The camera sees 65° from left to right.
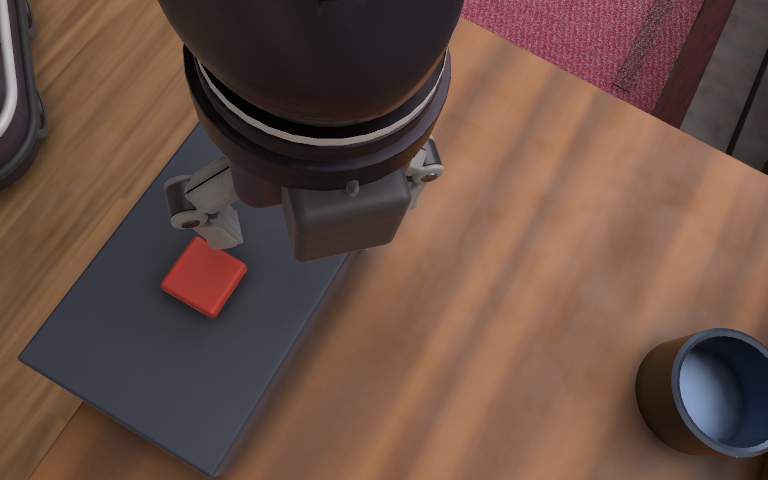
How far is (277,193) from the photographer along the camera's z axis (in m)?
0.184

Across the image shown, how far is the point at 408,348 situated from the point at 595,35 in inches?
48.09

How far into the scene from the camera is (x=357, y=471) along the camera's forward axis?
11.73 inches

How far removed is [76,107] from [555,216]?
112.4 cm

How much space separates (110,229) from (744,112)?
3.600 feet

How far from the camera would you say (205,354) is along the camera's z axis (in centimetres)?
26.8

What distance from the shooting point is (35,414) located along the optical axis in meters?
1.013

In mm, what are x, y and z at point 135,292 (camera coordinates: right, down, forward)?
(-112, 24, 274)

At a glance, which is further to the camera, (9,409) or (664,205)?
(9,409)

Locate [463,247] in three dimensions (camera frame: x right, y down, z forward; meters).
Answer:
(0.044, 0.004, 0.339)

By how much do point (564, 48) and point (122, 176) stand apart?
37.35 inches

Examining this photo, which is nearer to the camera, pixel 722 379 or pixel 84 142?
pixel 722 379

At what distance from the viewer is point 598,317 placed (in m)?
0.333

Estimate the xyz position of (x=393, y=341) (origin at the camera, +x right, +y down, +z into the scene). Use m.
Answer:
(0.005, 0.053, 0.319)

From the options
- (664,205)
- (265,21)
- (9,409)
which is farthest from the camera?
(9,409)

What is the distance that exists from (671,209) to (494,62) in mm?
138

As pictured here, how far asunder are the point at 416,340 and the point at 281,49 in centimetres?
23.7

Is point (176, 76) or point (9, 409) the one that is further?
point (176, 76)

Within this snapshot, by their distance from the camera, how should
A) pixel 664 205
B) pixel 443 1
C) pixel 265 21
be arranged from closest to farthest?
1. pixel 265 21
2. pixel 443 1
3. pixel 664 205

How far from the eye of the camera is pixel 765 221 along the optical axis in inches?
14.20

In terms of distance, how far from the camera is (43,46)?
4.031 feet

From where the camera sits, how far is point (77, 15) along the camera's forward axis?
1.258 meters

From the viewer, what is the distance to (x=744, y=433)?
1.004 ft
